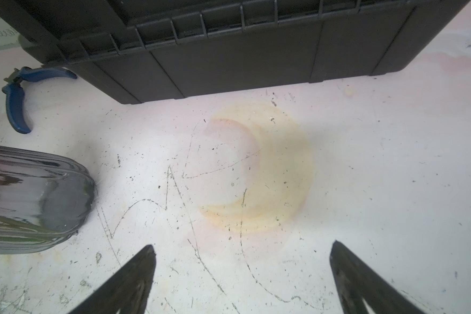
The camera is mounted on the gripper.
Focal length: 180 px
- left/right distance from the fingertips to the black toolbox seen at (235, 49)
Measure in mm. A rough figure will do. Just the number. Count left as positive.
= +6
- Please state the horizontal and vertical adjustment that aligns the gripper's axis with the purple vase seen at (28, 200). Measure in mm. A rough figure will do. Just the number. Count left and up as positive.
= [+203, -28]
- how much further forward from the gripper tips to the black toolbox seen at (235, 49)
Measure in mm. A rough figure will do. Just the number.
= 137
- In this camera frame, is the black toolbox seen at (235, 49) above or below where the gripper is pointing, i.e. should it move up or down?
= up
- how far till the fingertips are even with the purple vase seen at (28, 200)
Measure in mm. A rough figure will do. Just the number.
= 69
